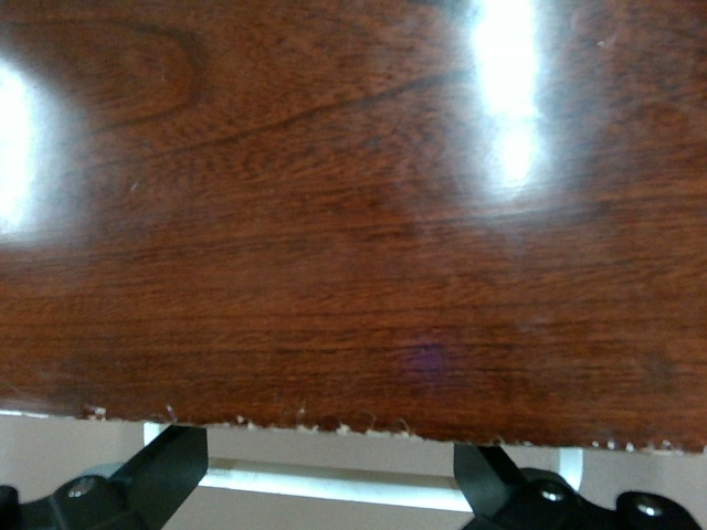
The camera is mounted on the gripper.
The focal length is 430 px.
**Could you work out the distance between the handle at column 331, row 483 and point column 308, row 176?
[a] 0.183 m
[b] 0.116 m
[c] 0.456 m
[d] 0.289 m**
b

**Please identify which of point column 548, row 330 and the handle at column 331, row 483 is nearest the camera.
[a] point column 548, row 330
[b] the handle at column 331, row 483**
a

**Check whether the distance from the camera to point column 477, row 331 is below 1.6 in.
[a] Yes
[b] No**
b

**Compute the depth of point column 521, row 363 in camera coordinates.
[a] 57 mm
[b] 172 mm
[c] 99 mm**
c

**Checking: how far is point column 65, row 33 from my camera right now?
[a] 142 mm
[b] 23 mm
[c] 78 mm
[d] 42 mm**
a

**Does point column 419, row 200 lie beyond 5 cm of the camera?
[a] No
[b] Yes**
b

